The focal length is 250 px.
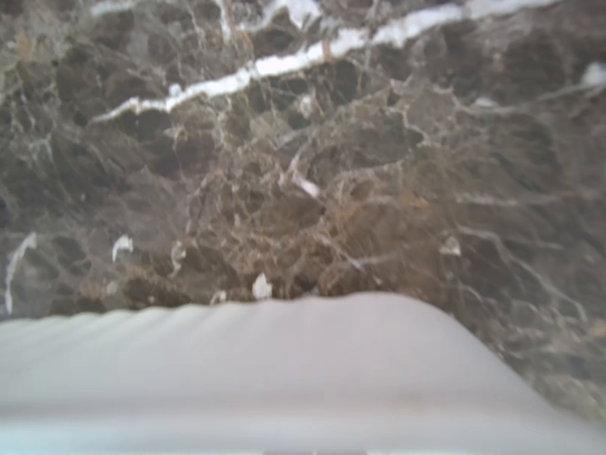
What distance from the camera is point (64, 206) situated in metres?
0.110

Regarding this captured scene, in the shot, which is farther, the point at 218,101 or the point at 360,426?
the point at 218,101

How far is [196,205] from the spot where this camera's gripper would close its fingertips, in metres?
0.074

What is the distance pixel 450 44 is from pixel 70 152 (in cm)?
14.6

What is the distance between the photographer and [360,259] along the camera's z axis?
94 mm

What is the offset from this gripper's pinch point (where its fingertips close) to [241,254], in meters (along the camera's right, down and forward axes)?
(-0.027, -0.041, 0.006)

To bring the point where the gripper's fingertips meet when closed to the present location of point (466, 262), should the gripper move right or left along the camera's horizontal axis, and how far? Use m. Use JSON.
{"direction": "right", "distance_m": 0.055}

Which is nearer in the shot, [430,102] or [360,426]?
[360,426]

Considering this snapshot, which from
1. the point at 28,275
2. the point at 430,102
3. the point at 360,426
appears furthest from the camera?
the point at 28,275

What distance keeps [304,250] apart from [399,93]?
0.060 metres

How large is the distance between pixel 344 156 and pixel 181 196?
2.53 inches

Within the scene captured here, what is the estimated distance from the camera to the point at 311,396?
7.1 cm

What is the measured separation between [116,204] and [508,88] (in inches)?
5.82

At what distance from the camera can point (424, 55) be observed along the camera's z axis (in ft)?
0.268

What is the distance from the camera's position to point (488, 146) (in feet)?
0.271

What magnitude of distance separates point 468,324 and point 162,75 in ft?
0.464

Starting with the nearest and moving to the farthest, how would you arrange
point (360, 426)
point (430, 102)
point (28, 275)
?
point (360, 426) → point (430, 102) → point (28, 275)

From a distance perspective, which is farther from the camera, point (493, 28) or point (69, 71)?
point (69, 71)

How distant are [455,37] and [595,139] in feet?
0.175

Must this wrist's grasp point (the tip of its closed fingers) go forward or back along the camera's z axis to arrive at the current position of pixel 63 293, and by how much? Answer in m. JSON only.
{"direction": "forward", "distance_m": 0.022}

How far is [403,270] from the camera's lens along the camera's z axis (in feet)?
0.304

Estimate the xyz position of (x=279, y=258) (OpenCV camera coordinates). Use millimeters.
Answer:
(-9, 11, 99)

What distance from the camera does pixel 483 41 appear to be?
79 millimetres

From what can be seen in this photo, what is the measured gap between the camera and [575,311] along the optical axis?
0.086 meters

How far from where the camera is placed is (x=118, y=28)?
0.314 ft

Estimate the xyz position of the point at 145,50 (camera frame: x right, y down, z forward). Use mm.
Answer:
(-58, -60, 95)

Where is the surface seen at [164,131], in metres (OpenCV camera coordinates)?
(-0.053, -0.034, 0.099)
